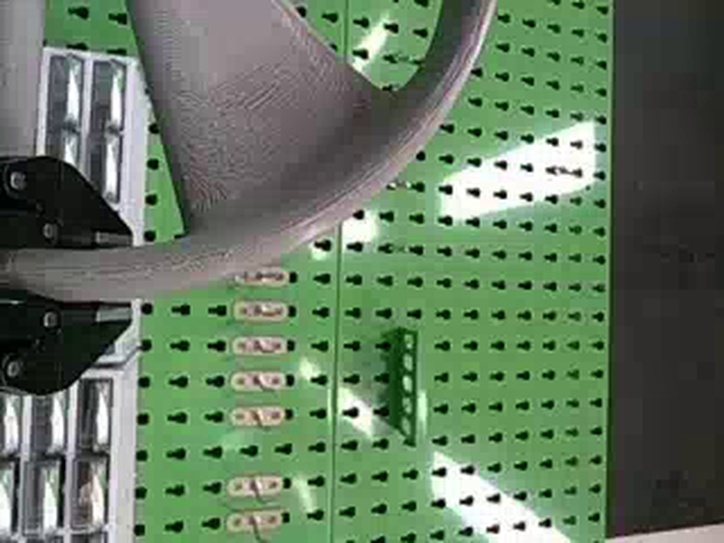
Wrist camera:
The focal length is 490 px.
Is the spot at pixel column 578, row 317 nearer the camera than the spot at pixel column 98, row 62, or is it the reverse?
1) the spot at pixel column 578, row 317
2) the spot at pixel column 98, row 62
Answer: 2)
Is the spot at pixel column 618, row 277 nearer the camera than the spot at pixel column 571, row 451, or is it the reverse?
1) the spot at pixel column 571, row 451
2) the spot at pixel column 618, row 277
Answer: 1)
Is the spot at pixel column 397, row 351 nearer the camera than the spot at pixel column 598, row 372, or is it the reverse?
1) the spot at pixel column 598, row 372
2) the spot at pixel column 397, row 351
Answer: 2)
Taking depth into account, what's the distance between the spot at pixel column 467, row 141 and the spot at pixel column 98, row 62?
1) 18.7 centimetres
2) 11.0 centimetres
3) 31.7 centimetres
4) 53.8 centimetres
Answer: 4)
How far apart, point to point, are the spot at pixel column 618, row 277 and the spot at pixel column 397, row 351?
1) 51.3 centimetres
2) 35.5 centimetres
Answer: 1)
